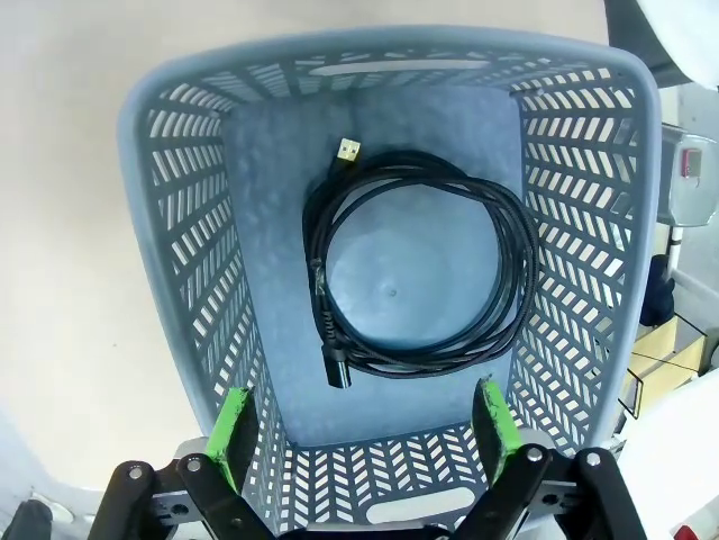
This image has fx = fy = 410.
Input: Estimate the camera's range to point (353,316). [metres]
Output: 0.294 metres from the camera.
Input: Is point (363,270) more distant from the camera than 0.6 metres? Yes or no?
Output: no
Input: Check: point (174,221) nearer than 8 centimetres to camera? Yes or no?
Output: no
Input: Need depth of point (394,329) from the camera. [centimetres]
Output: Around 30.2 centimetres.
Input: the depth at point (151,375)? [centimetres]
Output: Point (151,375) sits about 29.4 centimetres away.
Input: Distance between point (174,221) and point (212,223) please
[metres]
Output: That's roughly 0.053 metres.
